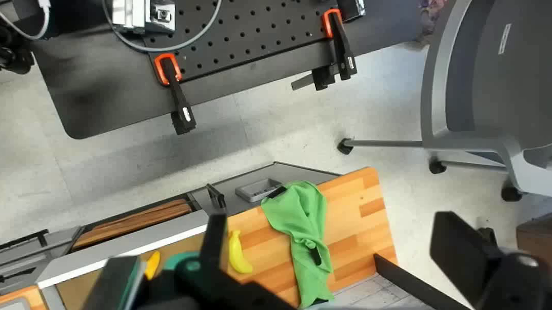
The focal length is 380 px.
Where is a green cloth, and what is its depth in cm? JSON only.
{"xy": [294, 210], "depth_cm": 76.9}
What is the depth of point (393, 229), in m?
1.532
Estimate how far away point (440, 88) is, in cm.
93.4
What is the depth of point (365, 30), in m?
0.692
